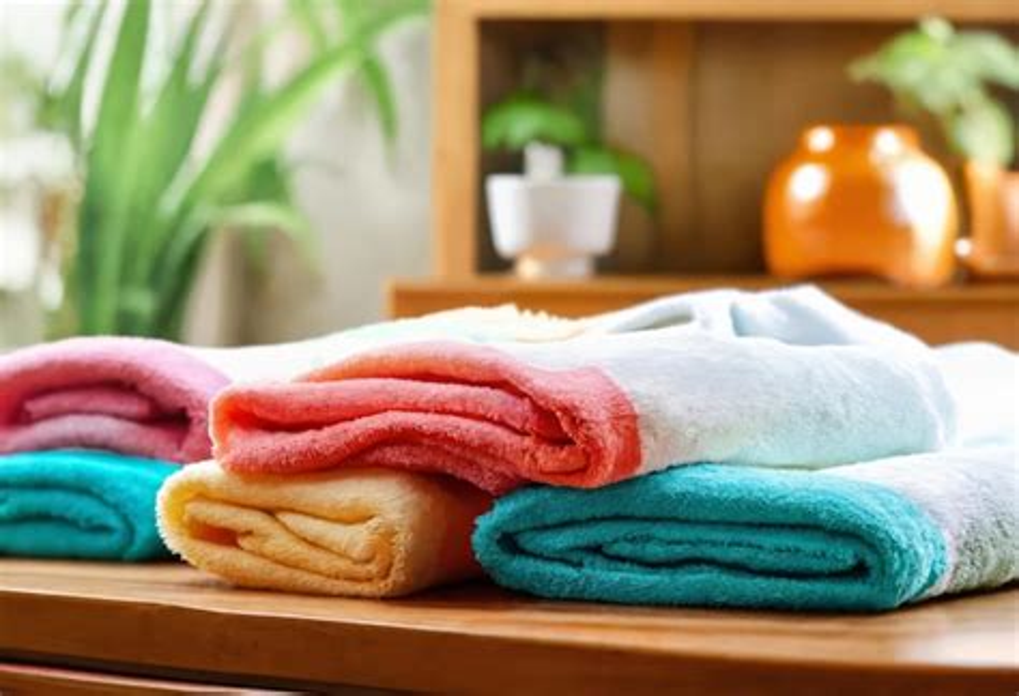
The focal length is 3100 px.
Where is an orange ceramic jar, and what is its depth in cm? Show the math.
Position in the image: (860, 207)
Edges: (766, 196), (957, 220)
Span in the image = √((957 - 766)² + (220 - 196)²) = 193 px
Actual span ≈ 20.2 cm
Depth = focal length · actual span / span in the image = 3100 · 20.2 / 193 = 324.5 cm
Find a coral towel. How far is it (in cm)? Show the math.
Position in the image: (600, 402)
Edges: (213, 422), (942, 383)
Span in the image = √((942 - 213)² + (422 - 383)²) = 730 px
Actual span ≈ 30.7 cm
Depth = focal length · actual span / span in the image = 3100 · 30.7 / 730 = 130.4 cm
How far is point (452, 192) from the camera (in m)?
3.400
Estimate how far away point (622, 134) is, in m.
3.571
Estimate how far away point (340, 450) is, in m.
1.303
